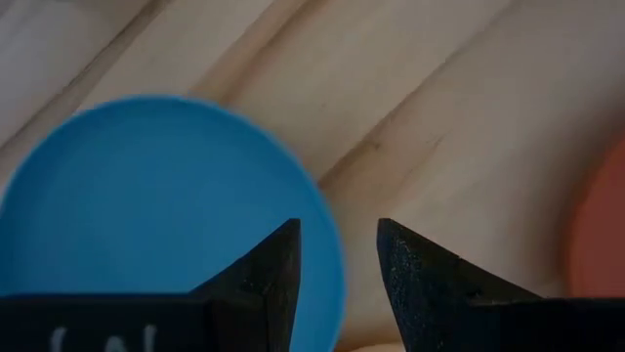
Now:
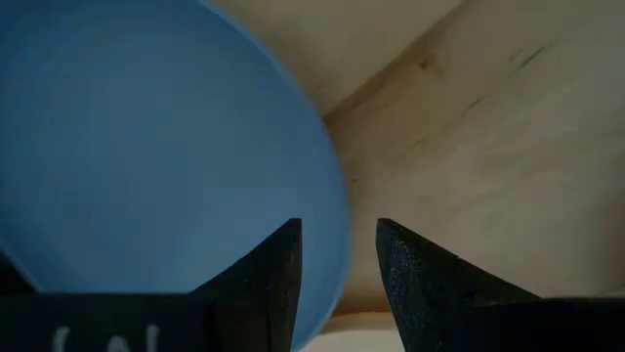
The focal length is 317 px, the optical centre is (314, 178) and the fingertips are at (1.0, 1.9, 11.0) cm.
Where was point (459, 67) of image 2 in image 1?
[398, 148]
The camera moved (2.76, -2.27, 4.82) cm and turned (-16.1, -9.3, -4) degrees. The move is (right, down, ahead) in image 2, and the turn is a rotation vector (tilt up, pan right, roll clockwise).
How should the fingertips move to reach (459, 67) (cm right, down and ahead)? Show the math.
Same point in image 1: (398, 148)
Lens distortion: small
Without the rotation = (398, 148) rotated by (16.1, 9.3, 4) degrees = (470, 57)
Shift in x = 470 - 459 = 11 px
Pixels from centre = 470 - 314 = 156 px
Depth = (focal length * move right - pixels from centre * move ahead) / shift = (317 * 2.76 - 156 * 4.82) / 11 = (874.92 - 751.92) / 11 = 123 / 11 = 11.2 cm
Right of the camera = (x - centre x) * depth / focal length = (459 - 314) * 11.2 / 317 = 5.1 cm
Down from the camera = (y - centre y) * depth / focal length = (67 - 178) * 11.2 / 317 = -3.9 cm
Offset = (right, down, depth) - fingertips = (5.1, -3.9, 11.2) - (1.0, 1.9, 11.0) = (4.1, -5.8, 0.2) cm
Is that point where the fingertips would close? no
